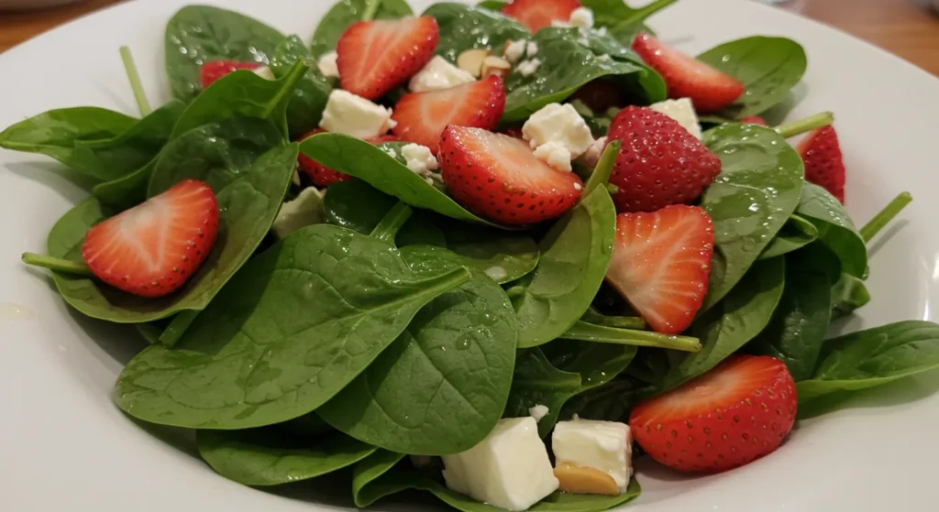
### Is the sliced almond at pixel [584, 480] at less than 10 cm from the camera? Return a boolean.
false

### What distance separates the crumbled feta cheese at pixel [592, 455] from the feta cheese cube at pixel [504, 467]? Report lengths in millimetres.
21

